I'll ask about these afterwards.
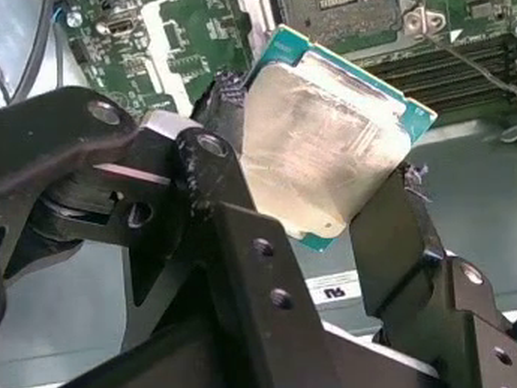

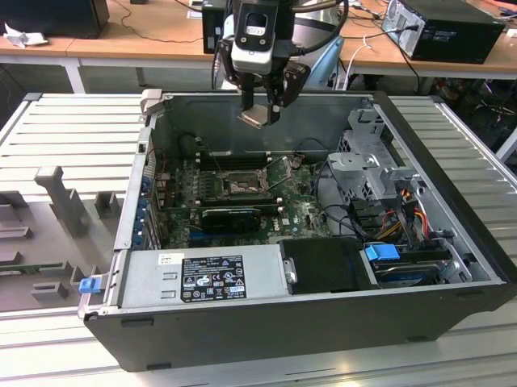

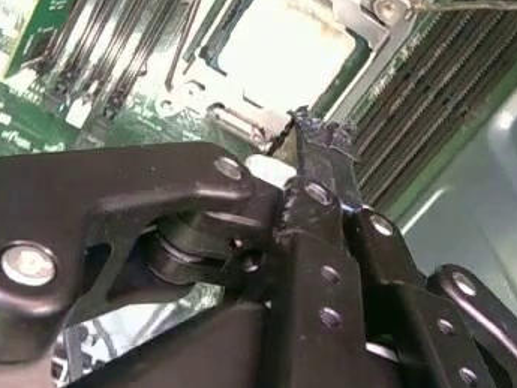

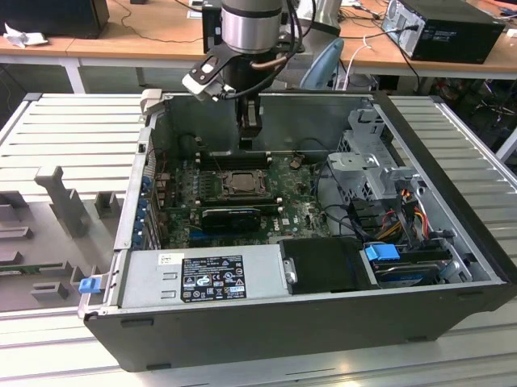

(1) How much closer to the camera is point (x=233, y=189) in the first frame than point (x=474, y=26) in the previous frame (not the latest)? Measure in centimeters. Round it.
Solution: 13 cm
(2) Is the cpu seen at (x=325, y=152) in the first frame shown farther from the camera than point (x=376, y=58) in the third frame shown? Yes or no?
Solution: no
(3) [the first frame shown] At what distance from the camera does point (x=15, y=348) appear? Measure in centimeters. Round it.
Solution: 28 cm
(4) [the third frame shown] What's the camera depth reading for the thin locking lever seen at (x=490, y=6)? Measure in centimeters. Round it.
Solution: 22 cm
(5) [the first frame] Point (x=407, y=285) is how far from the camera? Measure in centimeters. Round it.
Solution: 13 cm
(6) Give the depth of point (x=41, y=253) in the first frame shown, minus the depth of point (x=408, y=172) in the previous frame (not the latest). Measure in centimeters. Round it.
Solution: -17 cm
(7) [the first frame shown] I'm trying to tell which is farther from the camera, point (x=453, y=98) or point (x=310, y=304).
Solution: point (x=453, y=98)
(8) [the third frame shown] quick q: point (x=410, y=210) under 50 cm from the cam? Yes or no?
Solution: yes
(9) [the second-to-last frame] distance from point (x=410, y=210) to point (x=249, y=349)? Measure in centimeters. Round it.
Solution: 21 cm
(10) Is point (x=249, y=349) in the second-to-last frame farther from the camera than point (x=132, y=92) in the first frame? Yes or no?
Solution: no
